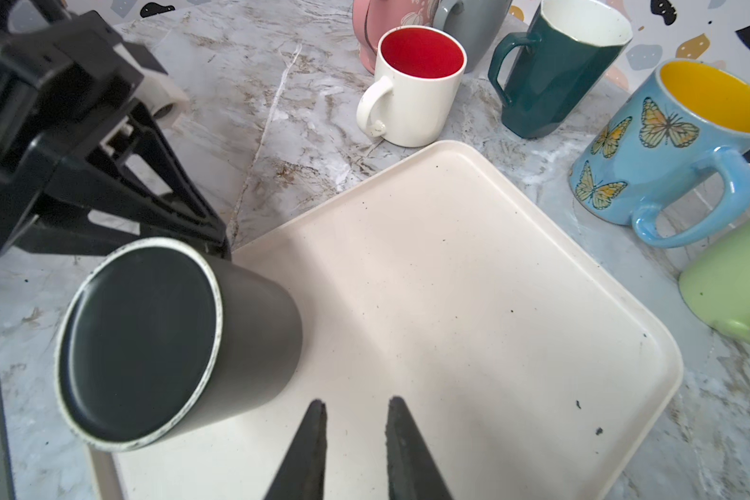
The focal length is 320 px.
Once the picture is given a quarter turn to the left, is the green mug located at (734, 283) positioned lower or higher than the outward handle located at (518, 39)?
higher
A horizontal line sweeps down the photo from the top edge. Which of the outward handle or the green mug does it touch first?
the outward handle
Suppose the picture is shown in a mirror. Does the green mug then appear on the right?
no
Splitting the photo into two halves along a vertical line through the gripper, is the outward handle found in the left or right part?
right
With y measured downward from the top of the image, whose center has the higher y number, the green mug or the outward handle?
the green mug
